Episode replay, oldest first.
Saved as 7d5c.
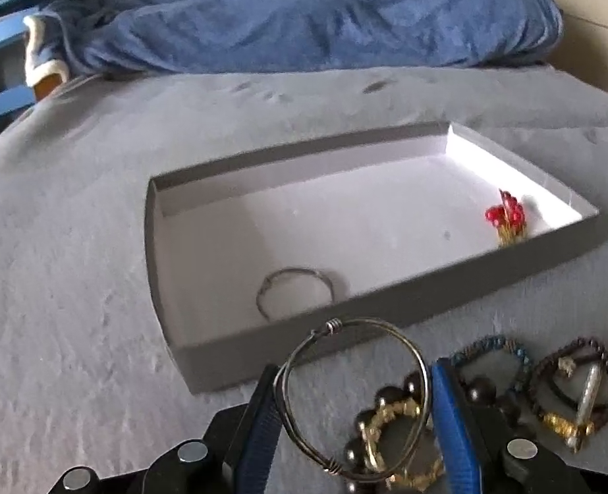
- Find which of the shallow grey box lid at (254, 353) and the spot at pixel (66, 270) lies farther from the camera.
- The spot at pixel (66, 270).
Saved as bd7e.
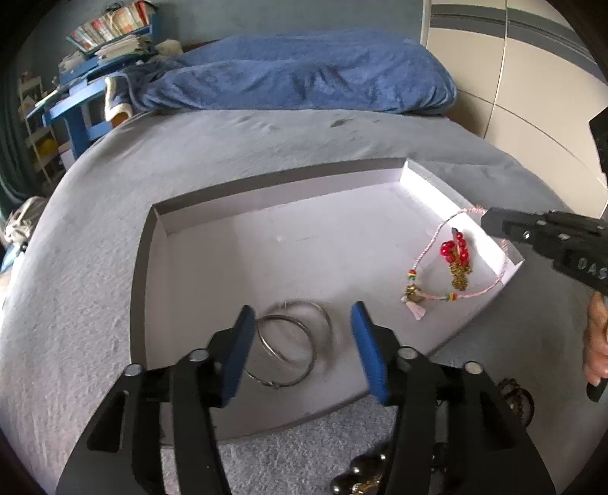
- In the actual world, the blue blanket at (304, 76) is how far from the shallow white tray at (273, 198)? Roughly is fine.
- 70 centimeters.
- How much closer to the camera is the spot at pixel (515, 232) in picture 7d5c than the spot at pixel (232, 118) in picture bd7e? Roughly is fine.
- 24 centimeters.
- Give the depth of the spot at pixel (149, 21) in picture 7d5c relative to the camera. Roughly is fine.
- 81 centimeters.
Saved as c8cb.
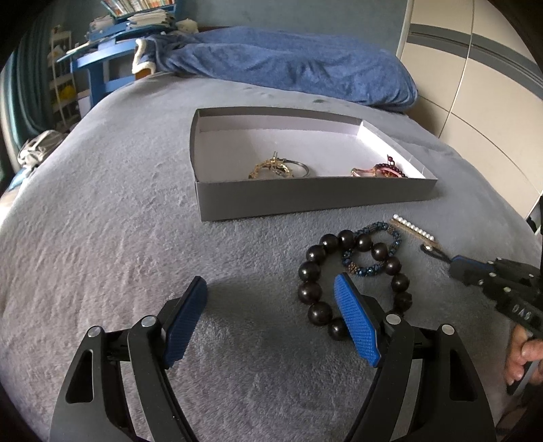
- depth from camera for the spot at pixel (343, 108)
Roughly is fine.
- 56 centimeters.
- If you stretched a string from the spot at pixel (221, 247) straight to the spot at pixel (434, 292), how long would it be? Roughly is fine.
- 18 centimeters.
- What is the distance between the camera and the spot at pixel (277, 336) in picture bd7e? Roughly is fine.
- 14 centimeters.
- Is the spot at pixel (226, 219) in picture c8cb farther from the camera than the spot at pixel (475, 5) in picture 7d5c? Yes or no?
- No.
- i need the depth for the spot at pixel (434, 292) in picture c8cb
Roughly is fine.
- 13 centimeters.
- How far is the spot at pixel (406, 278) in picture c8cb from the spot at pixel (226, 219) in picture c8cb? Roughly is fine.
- 14 centimeters.
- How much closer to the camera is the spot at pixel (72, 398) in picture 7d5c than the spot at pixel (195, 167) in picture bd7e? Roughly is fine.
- 12 centimeters.
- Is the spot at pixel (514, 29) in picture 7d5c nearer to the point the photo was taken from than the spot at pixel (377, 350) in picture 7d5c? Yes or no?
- No.
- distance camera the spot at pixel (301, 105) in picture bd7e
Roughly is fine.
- 69 centimeters.
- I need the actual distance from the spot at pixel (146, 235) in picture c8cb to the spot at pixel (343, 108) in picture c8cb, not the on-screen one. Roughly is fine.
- 64 centimeters.
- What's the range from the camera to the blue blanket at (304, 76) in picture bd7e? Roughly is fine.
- 65 centimeters.
